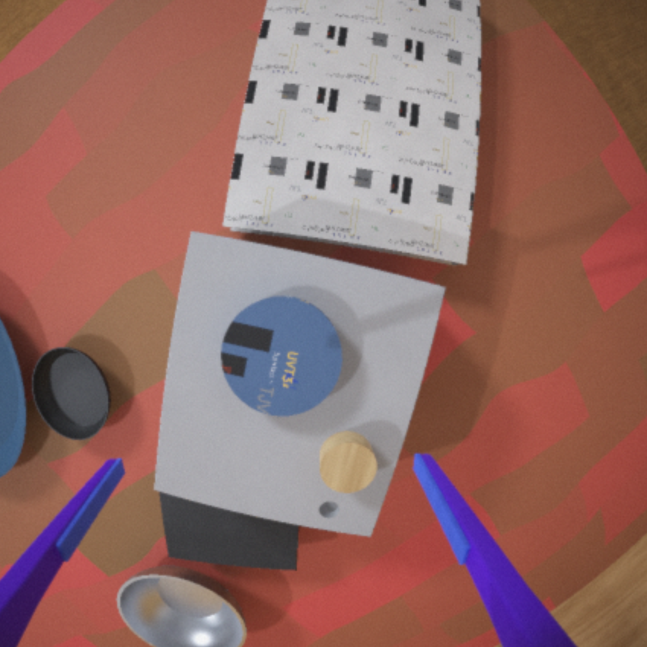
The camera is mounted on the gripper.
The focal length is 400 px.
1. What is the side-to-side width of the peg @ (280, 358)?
2.1 inches
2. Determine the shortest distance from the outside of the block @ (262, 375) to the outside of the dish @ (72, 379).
2.4 inches
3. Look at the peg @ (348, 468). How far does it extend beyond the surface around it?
0.6 inches
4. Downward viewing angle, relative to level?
83°
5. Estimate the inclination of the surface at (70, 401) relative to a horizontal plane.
0°
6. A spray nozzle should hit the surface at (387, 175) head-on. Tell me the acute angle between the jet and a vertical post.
0°
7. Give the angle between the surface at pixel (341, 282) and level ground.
0°
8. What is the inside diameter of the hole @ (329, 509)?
0.4 inches
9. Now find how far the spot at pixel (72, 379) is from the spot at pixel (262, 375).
7.2 inches
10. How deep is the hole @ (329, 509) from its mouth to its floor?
0.2 inches
